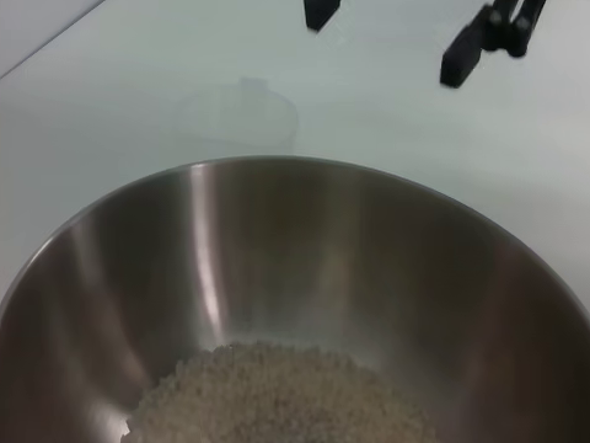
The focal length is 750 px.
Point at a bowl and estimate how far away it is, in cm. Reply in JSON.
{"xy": [296, 260], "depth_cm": 37.8}
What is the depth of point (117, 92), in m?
0.591
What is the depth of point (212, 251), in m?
0.375
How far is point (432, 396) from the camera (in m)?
0.342
